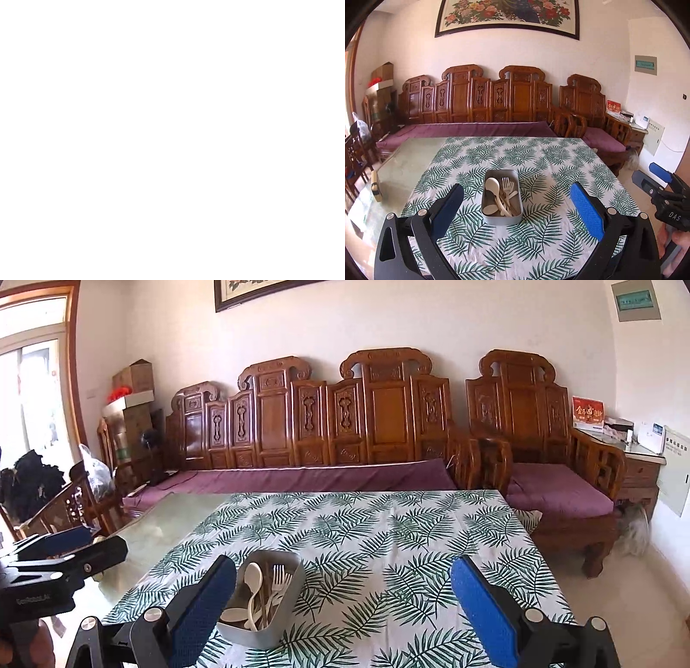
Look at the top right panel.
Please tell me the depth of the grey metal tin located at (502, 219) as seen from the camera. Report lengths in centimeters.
32.8 cm
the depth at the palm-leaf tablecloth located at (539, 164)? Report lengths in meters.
0.633 m
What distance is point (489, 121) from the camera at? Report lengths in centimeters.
144.7 cm
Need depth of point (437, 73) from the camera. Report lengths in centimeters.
123.8 cm
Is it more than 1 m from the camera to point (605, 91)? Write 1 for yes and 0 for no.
1
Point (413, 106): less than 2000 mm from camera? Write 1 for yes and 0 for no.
1
